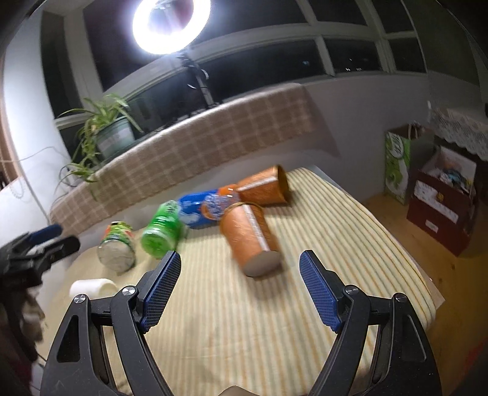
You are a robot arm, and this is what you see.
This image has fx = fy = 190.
If the orange paper cup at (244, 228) tows the green bottle at (160, 238) behind it, which way is the pair heading in the image, left or right?
Answer:
right
If someone at the camera is told to take the rightmost of the two, which do they pick, the orange paper cup or the green bottle at (160, 238)?
Answer:
the orange paper cup
If you faced the camera, which of your ears, right or left, would be nearer to the plant?
Answer:
right
Would the camera flash's light be weaker by the time it reached the plant than at the orange paper cup?
Answer:
yes
Suppose a radar at the camera lens pinged once. Would the echo off the orange paper cup arrive before the echo off the plant?
Answer:
yes
